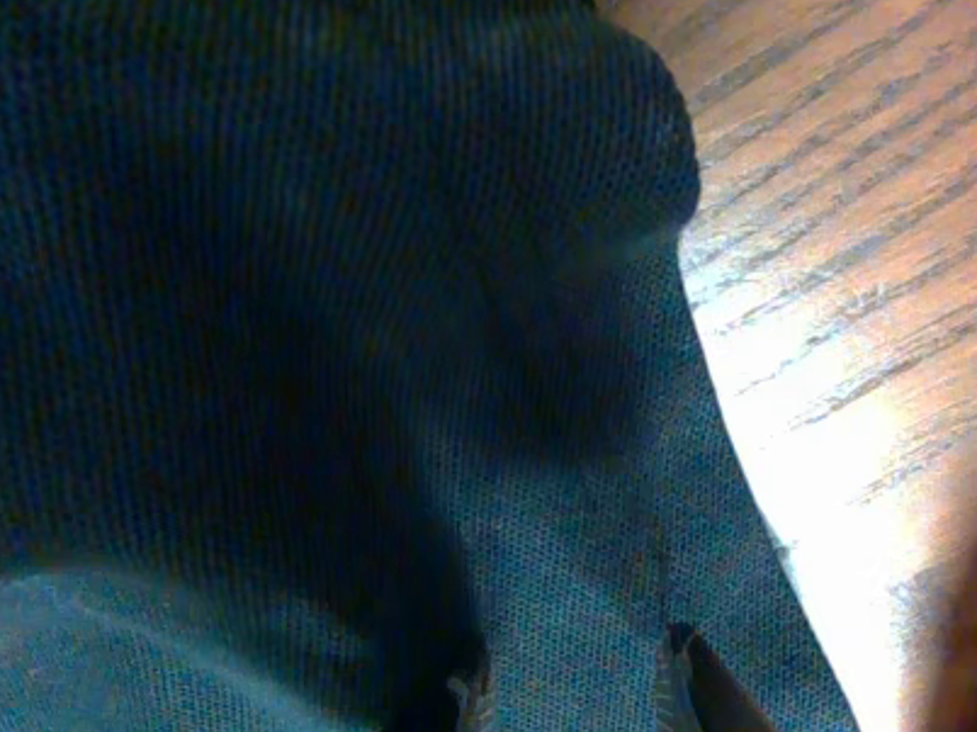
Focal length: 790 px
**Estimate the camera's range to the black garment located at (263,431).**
0.090 metres

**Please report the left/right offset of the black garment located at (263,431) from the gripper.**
0.035 metres to the left

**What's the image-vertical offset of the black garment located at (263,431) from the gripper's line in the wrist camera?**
0.031 metres up

